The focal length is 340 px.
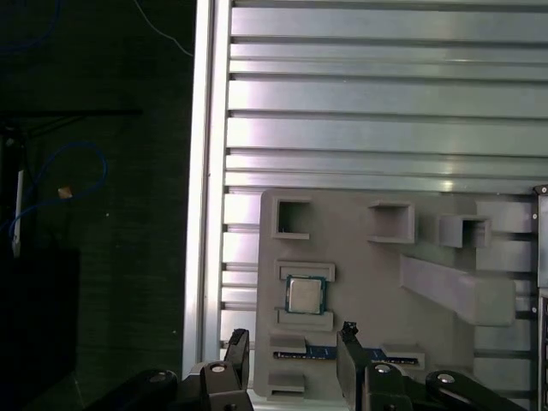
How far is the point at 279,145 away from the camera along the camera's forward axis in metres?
0.36

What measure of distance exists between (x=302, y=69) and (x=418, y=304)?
0.27 m

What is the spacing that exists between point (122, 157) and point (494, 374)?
4.034ft

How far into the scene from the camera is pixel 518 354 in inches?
13.44

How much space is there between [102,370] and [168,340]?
26.7 centimetres

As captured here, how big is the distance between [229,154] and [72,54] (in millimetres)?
1251

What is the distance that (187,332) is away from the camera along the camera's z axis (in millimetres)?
350

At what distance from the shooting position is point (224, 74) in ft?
1.17

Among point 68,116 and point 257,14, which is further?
point 68,116

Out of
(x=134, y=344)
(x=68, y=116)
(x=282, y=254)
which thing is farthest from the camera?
(x=134, y=344)

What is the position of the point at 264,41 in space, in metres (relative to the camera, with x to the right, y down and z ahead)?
(-0.009, -0.180, 0.361)

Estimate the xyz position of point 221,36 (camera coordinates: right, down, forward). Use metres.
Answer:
(-0.055, -0.185, 0.360)

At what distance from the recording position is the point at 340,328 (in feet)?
1.11

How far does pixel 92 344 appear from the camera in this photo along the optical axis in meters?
1.21

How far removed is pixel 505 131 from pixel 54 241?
1.37 m

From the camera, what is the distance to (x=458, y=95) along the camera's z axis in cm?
35.1

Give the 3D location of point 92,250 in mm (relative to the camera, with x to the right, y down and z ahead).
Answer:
(-651, 146, 1219)

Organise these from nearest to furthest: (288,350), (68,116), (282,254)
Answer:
(288,350) < (282,254) < (68,116)

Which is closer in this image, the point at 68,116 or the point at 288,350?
the point at 288,350

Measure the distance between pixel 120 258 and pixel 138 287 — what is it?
123mm

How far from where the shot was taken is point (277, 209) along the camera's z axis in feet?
1.01

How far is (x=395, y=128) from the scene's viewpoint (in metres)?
0.35

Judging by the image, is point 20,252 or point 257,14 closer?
point 257,14
